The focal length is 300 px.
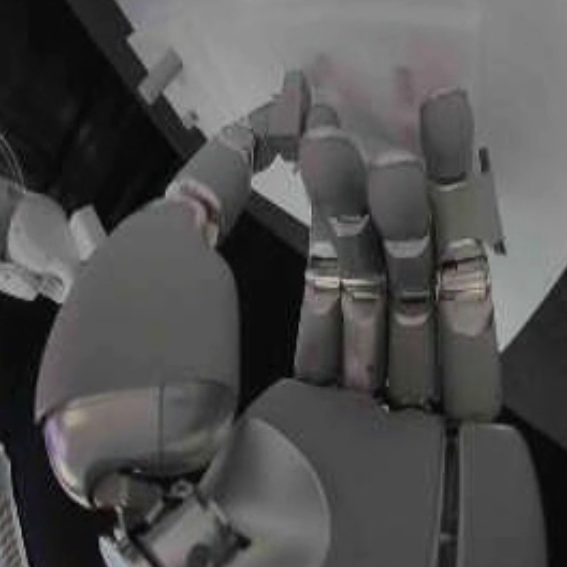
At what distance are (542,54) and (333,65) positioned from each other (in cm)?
7.6

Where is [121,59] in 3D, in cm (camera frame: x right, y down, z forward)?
(-26.6, -27.6, 36.9)

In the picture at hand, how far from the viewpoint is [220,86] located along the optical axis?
0.19m

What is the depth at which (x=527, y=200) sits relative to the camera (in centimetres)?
9.2

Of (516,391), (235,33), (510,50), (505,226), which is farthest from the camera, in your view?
(516,391)

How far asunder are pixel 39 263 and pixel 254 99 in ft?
0.84

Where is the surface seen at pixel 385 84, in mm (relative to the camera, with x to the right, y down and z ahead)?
(37, -57, 92)

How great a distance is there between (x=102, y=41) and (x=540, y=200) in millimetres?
587

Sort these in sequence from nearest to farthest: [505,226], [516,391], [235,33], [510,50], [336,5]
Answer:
1. [510,50]
2. [336,5]
3. [505,226]
4. [235,33]
5. [516,391]

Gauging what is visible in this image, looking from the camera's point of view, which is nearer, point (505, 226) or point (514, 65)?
point (514, 65)

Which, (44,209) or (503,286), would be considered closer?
(503,286)

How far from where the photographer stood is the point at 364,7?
0.08 meters

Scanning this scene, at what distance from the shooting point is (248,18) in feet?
0.38

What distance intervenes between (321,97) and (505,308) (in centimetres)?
15.9

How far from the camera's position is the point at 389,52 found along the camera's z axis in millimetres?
80

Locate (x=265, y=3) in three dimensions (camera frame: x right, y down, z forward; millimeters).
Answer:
(-9, -97, 103)

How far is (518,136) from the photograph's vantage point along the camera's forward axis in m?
0.07

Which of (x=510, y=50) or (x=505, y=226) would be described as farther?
(x=505, y=226)

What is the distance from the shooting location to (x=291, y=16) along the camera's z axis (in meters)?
0.10

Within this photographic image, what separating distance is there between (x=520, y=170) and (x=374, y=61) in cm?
6.5

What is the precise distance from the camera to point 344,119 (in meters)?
0.12

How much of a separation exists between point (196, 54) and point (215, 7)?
5.4 centimetres

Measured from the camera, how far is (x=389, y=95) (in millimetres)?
94
